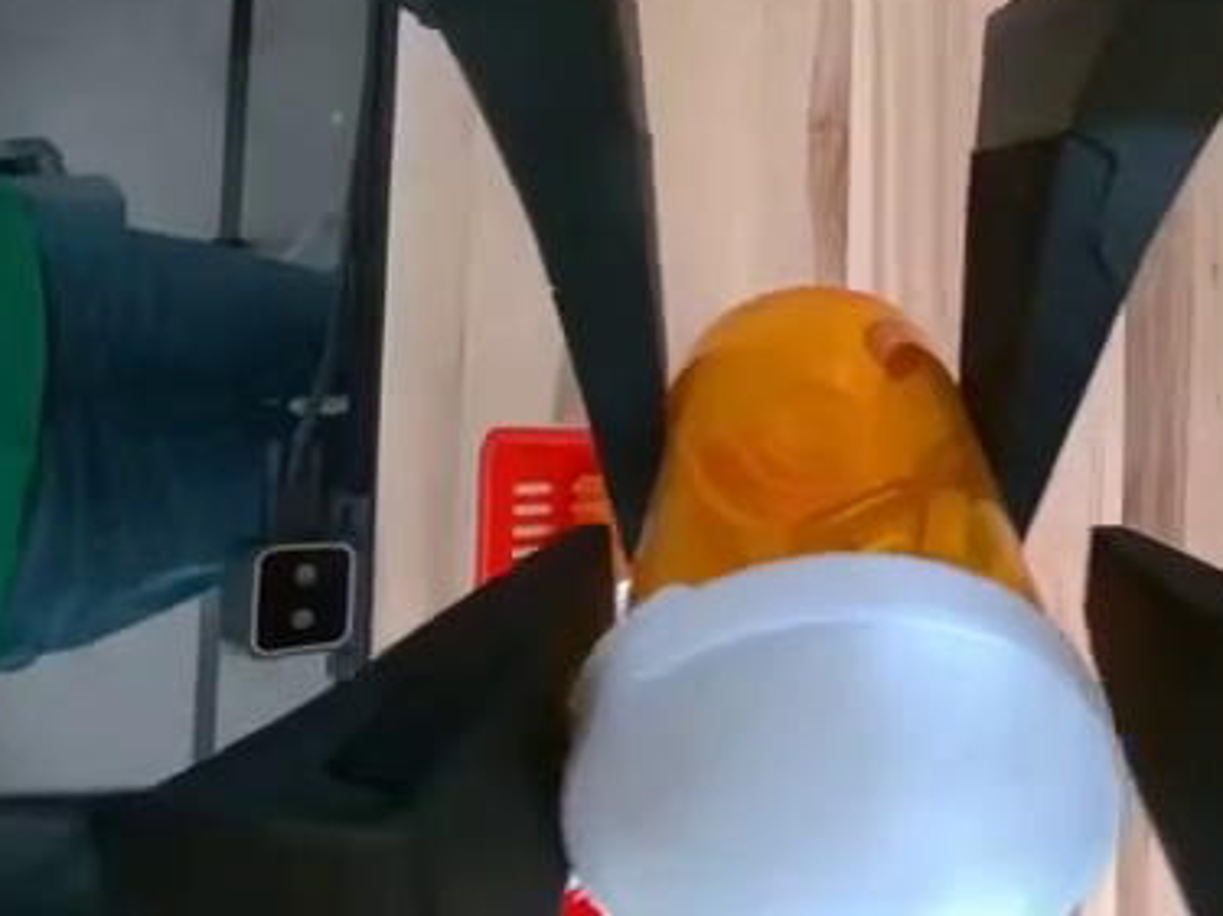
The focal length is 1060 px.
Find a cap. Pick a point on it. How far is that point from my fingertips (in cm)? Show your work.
Where the fingertips would meet: pixel (861, 566), depth: about 10.9 cm
Cap: pixel (846, 793), depth: about 7.7 cm
Forward = object depth - fingertip depth = 7.7 - 10.9 = -3.2 cm
Right of the fingertips: about -0.4 cm
Down from the fingertips: about 1.1 cm
Distance = sqrt(forward^2 + right^2 + down^2) = sqrt((-3.2)^2 + (-0.4)^2 + 1.1^2) = 3.4 cm
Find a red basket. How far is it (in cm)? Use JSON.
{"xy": [539, 477], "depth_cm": 35.1}
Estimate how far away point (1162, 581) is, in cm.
8.9
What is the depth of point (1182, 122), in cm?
11.1
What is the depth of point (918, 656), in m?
0.074
